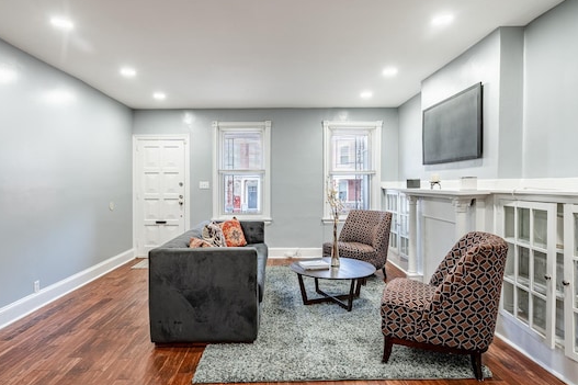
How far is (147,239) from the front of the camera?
17.0 ft

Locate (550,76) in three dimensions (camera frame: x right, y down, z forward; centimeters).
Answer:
(196, -88, 241)

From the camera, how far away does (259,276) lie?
279 cm

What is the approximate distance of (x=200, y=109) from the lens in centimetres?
515

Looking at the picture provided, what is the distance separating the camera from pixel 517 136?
2667mm

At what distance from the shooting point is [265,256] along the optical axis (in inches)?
145

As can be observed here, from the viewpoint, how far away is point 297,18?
2.43 meters

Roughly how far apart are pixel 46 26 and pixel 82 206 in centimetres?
214

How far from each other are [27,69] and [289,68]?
8.68 feet

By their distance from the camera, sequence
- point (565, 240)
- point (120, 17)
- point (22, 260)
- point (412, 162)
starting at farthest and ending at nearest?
point (412, 162)
point (22, 260)
point (120, 17)
point (565, 240)

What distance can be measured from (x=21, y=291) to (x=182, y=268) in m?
1.89

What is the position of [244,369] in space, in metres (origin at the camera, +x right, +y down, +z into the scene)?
(-0.30, 1.18, 2.06)

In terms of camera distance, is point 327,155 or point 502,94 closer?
point 502,94

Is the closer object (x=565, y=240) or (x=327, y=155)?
(x=565, y=240)

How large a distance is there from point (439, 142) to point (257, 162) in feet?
9.33

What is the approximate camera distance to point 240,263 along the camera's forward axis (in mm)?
2322

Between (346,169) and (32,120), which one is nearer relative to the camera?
(32,120)

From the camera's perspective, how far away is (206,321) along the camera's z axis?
235cm

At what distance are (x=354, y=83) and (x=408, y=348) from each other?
3.07m

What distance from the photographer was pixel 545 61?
245 centimetres

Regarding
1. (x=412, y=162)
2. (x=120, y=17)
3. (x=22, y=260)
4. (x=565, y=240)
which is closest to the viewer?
(x=565, y=240)

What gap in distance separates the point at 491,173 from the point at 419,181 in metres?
1.17

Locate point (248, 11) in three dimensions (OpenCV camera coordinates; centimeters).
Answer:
(-31, -137, 232)
